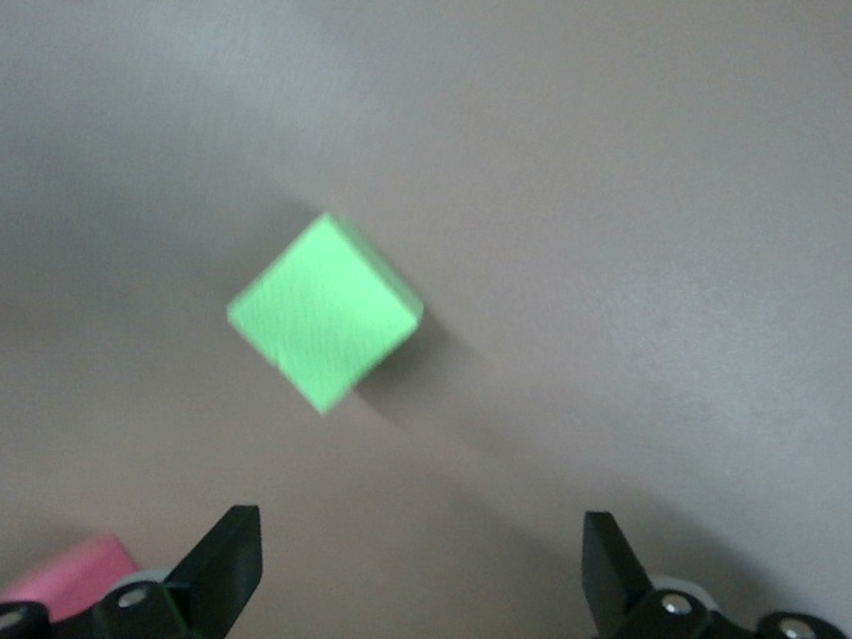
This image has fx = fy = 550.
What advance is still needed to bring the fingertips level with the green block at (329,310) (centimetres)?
It's 7.3 centimetres.
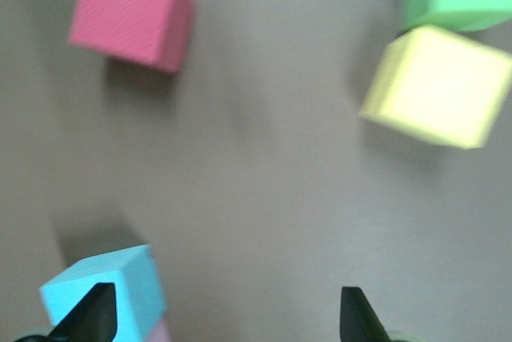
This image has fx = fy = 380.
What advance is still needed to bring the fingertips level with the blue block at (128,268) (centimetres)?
It's 11.4 centimetres.
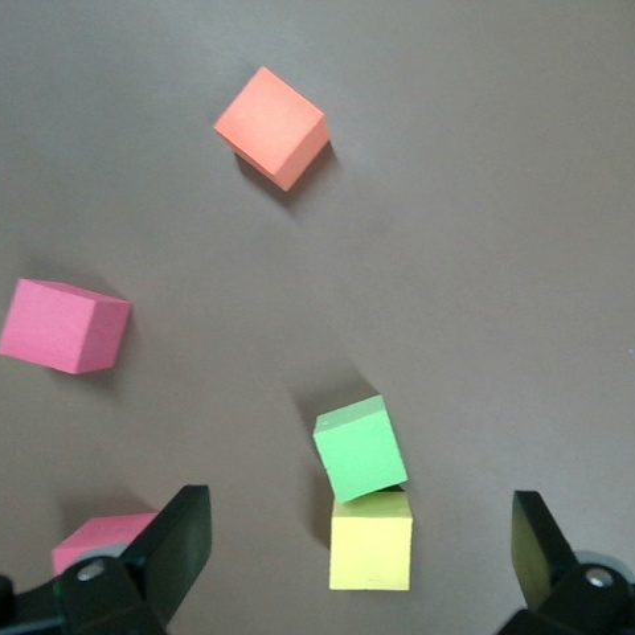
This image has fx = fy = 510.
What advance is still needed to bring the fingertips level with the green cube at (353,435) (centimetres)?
It's 23.5 centimetres.
